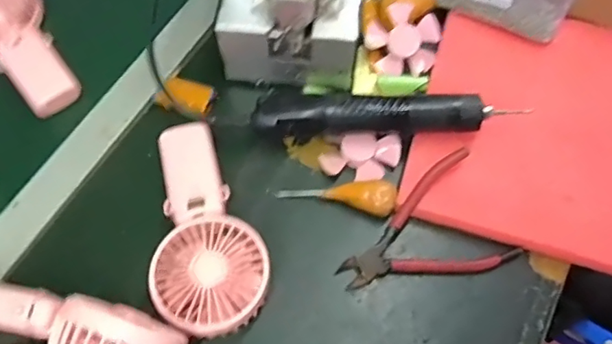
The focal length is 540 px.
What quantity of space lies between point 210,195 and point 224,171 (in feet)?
0.11

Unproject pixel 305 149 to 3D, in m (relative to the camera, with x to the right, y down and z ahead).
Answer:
(0.000, -0.021, 0.502)

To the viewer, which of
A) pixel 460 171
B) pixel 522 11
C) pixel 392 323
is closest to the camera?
pixel 392 323

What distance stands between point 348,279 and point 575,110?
26.6 centimetres

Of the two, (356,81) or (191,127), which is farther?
(356,81)

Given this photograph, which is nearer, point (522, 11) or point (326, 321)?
point (326, 321)

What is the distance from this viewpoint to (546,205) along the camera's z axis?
469 mm

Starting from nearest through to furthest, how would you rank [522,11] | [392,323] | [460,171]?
[392,323]
[460,171]
[522,11]

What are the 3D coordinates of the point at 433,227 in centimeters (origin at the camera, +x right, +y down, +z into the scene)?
(10.9, 4.8, 46.3)

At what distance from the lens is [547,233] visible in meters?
0.46

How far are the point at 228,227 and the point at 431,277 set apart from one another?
0.567ft

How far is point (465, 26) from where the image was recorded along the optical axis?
53.6 cm

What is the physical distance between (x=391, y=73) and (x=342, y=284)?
213 mm

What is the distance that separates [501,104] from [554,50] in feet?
0.28

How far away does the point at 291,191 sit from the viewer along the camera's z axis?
476 mm

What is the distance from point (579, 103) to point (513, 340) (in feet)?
0.76

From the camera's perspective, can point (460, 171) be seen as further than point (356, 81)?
No

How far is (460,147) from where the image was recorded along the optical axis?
0.46 m

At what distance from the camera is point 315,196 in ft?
1.55

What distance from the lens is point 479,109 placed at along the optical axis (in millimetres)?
460

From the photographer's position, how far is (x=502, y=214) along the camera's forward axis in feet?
1.52

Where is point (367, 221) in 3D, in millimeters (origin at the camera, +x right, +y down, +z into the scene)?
(53, 43, 461)

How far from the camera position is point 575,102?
0.50m
